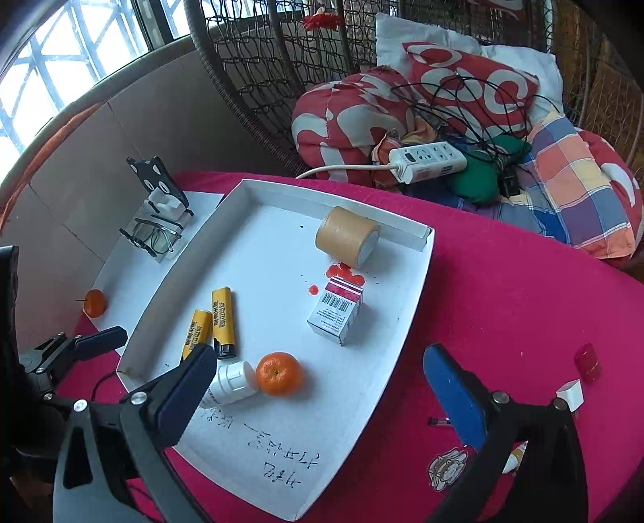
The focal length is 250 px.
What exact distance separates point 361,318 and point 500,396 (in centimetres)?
17.5

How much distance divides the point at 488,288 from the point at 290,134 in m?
0.378

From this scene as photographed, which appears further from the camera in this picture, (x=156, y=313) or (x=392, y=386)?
(x=156, y=313)

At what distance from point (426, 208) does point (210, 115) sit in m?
0.513

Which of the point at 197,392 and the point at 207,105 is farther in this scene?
the point at 207,105

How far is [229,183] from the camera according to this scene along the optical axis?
1.220ft

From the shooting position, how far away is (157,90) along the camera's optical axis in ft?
1.018

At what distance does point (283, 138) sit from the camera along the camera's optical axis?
1.195ft

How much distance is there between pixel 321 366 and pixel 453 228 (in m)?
0.221

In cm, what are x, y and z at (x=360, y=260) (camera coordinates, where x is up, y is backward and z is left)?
(1.1, -24.2, -4.1)

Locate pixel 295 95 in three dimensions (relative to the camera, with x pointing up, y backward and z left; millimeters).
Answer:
(354, -405, 48)

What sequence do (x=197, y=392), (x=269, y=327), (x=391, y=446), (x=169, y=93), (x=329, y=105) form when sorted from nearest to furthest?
1. (x=197, y=392)
2. (x=391, y=446)
3. (x=269, y=327)
4. (x=329, y=105)
5. (x=169, y=93)

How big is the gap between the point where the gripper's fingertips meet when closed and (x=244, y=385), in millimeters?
111

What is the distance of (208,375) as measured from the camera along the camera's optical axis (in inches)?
3.72

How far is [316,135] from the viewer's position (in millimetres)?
319

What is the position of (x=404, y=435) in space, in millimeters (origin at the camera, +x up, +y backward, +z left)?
(-145, -175, -75)

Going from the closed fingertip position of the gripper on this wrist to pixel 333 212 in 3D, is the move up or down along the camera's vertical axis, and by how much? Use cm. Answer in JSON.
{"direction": "up", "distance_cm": 9.5}

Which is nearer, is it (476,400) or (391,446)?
(476,400)

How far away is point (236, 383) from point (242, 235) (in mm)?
188

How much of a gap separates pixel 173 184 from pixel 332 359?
0.989 ft

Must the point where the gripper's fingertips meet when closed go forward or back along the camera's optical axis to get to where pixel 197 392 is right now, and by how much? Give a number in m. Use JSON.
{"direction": "back", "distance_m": 0.045}

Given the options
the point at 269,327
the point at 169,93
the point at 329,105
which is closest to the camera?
the point at 269,327

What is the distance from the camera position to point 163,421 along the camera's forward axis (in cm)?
5.8

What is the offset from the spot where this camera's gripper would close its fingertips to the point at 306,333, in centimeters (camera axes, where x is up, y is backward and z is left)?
(-2.4, -10.7, 1.4)

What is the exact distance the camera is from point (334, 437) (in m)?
0.184

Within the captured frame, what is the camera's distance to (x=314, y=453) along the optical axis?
7.01 inches

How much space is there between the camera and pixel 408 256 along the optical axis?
0.261 metres
